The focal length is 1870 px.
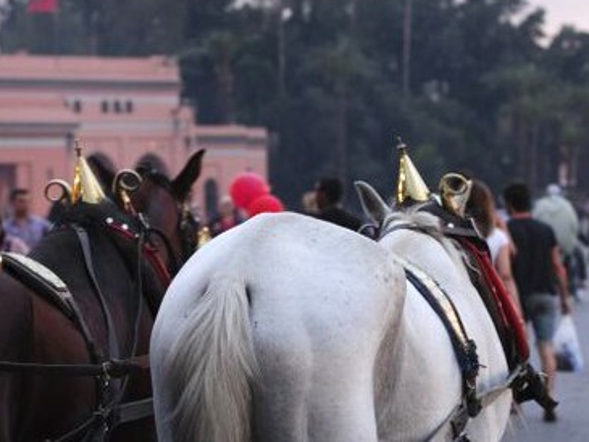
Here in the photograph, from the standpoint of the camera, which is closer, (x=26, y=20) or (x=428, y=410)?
(x=428, y=410)

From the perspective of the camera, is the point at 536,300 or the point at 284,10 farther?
the point at 284,10

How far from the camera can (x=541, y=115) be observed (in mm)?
79436

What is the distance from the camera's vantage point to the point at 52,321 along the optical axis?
543 centimetres

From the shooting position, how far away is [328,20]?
234ft

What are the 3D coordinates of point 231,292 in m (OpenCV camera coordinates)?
(-0.15, 0.17, 4.45)

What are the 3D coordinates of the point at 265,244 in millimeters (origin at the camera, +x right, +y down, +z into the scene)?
(-72, 58, 4632)

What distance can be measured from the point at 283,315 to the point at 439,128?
222 ft

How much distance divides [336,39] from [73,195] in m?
64.7

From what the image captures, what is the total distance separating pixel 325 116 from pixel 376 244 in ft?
203

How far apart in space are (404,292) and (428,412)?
36cm

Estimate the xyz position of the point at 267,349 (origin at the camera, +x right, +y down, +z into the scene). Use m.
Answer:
(-0.07, 0.31, 4.48)

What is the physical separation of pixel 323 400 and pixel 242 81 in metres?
62.6

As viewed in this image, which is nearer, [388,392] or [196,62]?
[388,392]

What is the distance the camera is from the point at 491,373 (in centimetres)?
543

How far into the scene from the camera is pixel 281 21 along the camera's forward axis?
224 feet

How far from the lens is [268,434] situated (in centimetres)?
447

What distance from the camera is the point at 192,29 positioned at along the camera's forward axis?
6974 cm

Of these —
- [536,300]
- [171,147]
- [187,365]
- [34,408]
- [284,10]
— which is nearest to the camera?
[187,365]

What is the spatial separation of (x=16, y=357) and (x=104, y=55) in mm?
68359

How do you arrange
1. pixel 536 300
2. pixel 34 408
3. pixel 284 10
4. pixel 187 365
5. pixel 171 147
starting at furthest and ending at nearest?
1. pixel 284 10
2. pixel 171 147
3. pixel 536 300
4. pixel 34 408
5. pixel 187 365

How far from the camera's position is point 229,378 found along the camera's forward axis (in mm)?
4355

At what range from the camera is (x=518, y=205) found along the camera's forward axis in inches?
545
